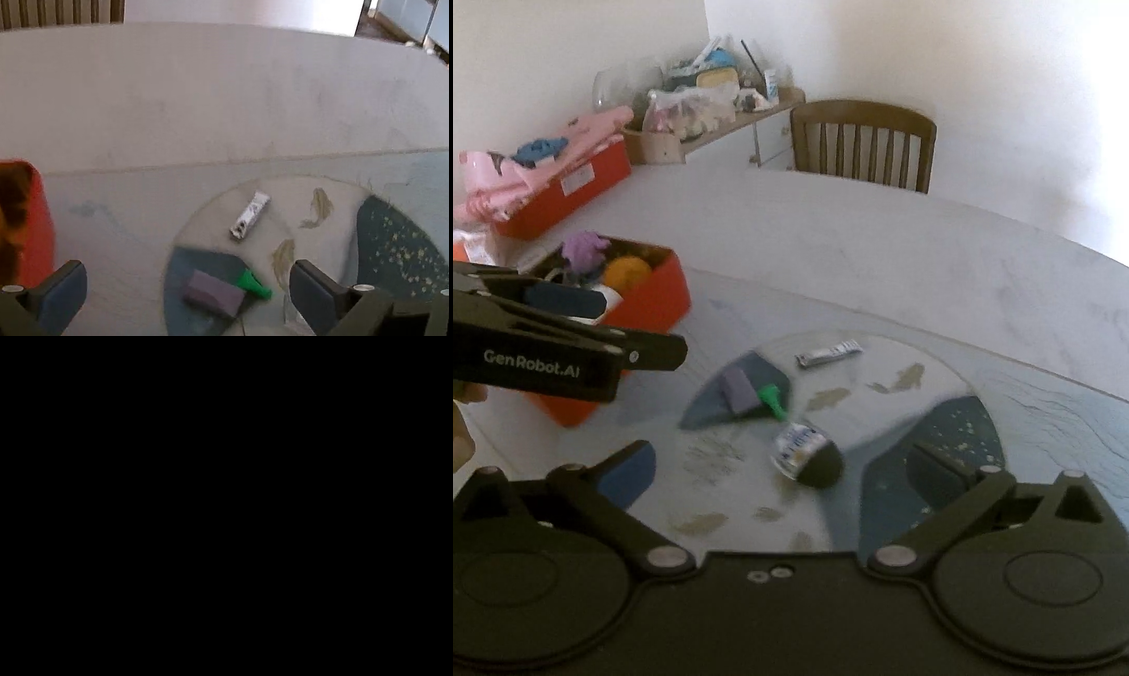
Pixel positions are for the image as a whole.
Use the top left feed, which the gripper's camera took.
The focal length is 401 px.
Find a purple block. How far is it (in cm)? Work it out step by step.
Pixel: (214, 293)
Opposite edges: (187, 284), (242, 308)
Span in the image = √((242 - 187)² + (308 - 284)²) = 60 px
True span ≈ 4.0 cm
Distance from the camera = focal length × true span / span in the image = 401 × 4.0 / 60 = 26.7 cm
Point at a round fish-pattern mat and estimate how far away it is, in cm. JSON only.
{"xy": [396, 242], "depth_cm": 30.8}
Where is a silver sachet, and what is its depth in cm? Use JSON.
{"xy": [249, 216], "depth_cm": 31.1}
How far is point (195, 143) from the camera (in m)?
0.38
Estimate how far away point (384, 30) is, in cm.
263.6
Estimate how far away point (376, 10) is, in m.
2.79
